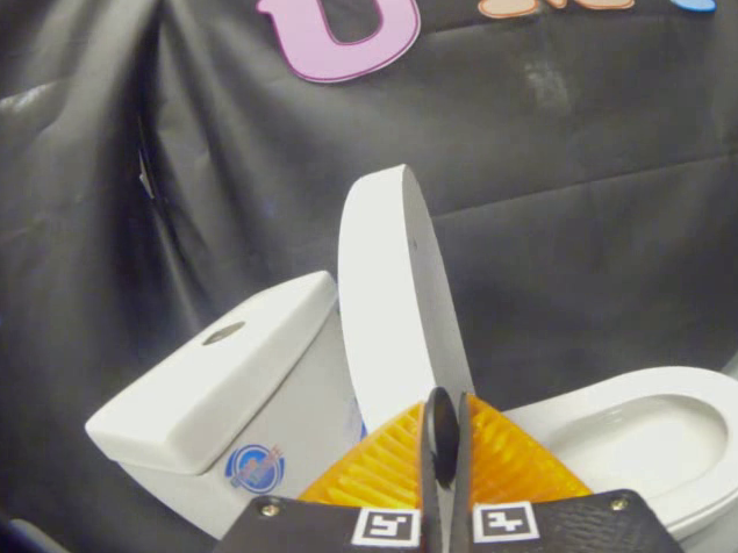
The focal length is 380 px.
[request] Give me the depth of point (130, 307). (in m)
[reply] 0.575m.
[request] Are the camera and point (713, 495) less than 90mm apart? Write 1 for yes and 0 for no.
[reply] 0
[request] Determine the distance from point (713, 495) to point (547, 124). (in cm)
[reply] 73.8cm.
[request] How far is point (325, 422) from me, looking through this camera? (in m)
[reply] 0.335m.
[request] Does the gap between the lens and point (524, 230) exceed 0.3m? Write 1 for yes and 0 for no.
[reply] 1
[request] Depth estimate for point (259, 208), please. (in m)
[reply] 0.727m.
